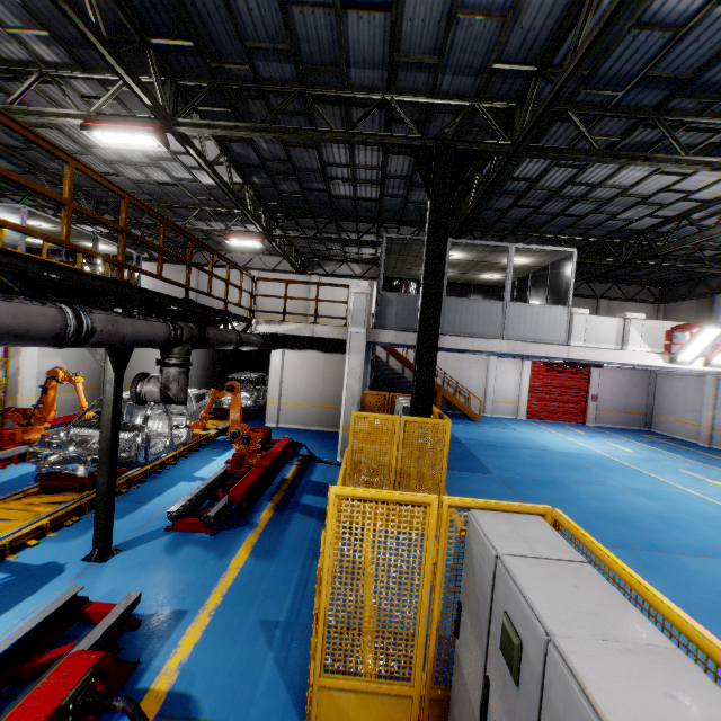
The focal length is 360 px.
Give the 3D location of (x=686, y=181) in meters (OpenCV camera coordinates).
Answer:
(9.49, -5.20, 10.49)

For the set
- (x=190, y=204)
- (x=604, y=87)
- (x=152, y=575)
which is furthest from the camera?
(x=190, y=204)

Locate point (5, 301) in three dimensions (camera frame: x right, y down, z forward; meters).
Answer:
(-3.15, -0.52, 3.20)

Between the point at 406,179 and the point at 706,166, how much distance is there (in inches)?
288

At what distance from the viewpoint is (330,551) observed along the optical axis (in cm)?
322

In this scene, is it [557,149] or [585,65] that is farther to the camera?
[557,149]

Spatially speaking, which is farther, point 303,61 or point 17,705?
point 303,61

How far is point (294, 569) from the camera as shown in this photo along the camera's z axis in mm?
5609

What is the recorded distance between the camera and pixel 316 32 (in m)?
6.57

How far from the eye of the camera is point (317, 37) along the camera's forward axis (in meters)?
6.68

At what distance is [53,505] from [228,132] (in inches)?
323

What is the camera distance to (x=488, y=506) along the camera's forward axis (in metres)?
3.16

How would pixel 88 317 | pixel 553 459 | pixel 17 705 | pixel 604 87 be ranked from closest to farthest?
pixel 17 705, pixel 88 317, pixel 604 87, pixel 553 459

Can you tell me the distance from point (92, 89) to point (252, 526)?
10.8 m

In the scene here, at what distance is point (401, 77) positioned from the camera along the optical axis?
746 cm

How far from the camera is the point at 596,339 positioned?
11.4 m

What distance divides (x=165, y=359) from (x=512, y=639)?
6176 millimetres

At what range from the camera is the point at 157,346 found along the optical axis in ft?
18.5

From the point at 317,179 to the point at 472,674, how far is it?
1311cm

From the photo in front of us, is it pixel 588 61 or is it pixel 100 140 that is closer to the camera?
pixel 588 61

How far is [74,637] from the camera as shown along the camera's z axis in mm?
4047

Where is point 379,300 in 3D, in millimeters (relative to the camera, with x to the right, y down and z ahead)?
(586, -1899, 11359)

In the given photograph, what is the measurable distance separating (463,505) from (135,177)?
16039 mm
